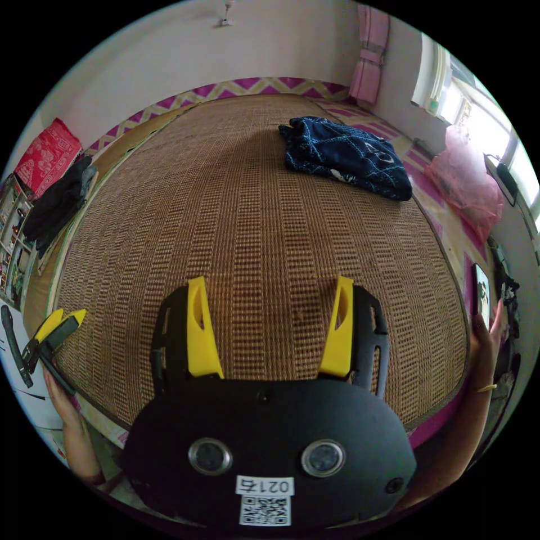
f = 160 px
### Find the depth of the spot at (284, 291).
20.1 cm

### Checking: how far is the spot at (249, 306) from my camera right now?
19.2 cm

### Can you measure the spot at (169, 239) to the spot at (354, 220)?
32.3 cm

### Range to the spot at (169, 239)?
23.6 cm

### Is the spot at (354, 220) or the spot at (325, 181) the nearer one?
the spot at (354, 220)

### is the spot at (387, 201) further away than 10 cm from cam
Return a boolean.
true

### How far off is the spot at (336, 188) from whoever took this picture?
28.7 cm

